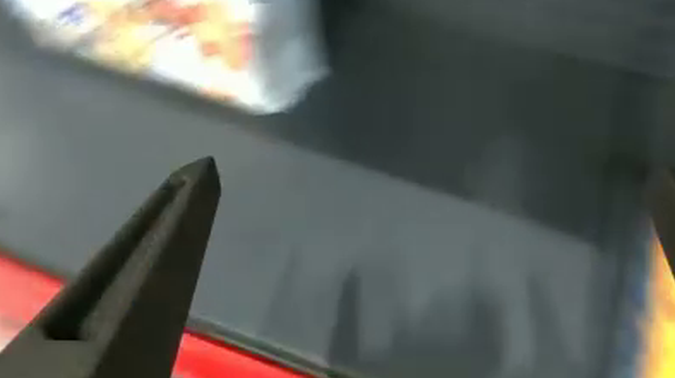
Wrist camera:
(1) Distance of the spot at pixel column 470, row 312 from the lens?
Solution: 33.0 cm
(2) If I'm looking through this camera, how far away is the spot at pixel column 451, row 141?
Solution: 39.5 cm
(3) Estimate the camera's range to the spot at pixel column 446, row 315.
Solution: 33.0 cm
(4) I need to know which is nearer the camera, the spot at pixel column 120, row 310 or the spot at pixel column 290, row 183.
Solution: The spot at pixel column 120, row 310
